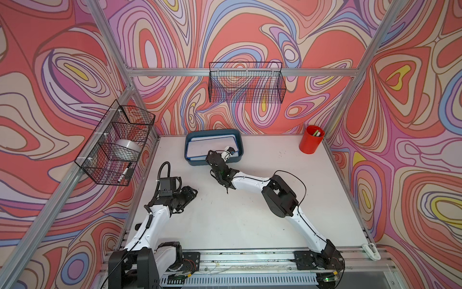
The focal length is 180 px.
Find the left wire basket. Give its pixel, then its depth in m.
(112, 151), 0.716 m
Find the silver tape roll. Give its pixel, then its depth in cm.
(131, 149), 71.0 cm
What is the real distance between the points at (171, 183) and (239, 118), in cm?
65.7
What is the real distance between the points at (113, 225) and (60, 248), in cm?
26.0
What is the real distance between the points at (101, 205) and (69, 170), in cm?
22.2
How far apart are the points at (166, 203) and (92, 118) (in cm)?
46.9
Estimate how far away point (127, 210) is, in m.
0.94
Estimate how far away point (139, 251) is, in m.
0.42
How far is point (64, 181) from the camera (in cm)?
57.8
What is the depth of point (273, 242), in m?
0.82
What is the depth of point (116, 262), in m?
0.40
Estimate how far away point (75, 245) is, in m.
0.62
